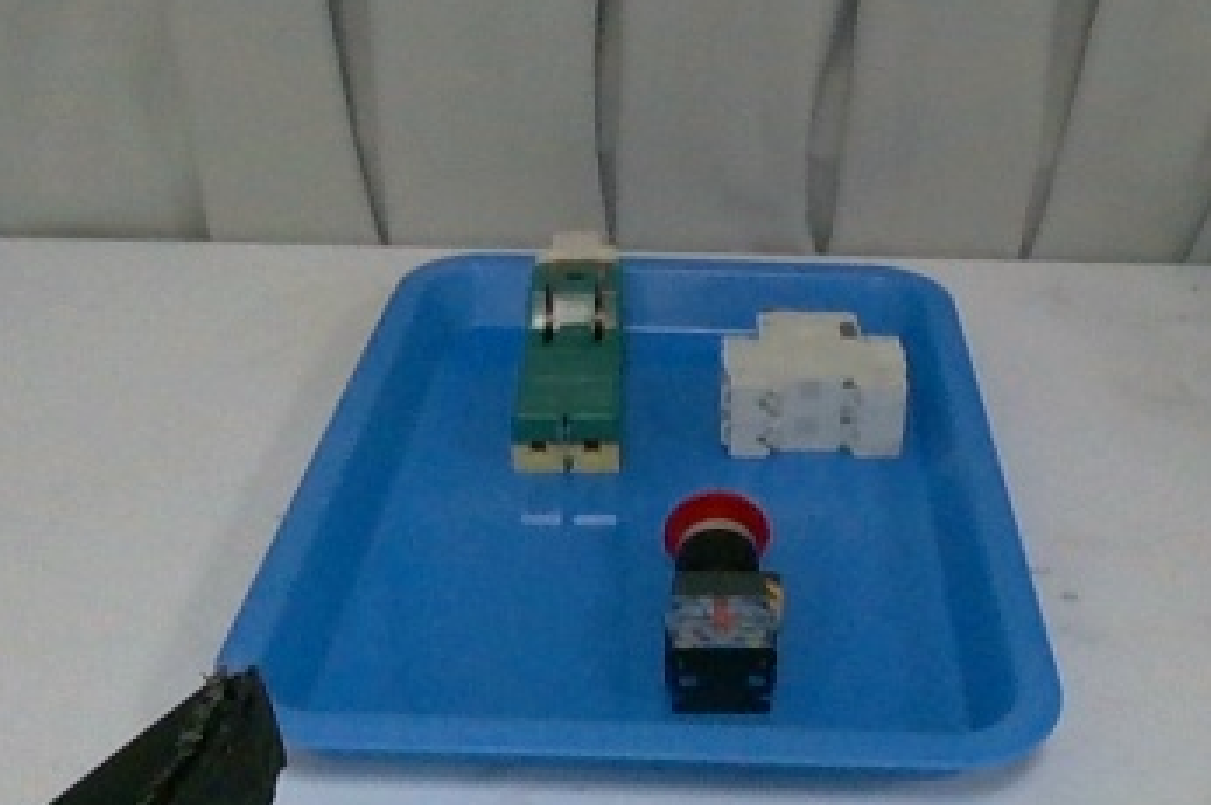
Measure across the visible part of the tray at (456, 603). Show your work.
Real span ≈ 26.5 cm
Edge pixels: (293, 501), (1014, 523)
Span in pixels = √((1014 − 293)² + (523 − 501)²) = 721 px
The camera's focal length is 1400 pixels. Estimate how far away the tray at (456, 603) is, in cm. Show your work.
Distance from the camera = focal length × real span / span in pixels = 1400 × 26.5 / 721 = 51.5 cm
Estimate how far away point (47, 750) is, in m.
0.449
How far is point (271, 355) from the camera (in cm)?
66.6
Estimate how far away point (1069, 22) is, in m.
0.693
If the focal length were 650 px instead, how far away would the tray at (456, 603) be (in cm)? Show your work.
Distance from the camera = focal length × real span / span in pixels = 650 × 26.5 / 721 = 23.9 cm
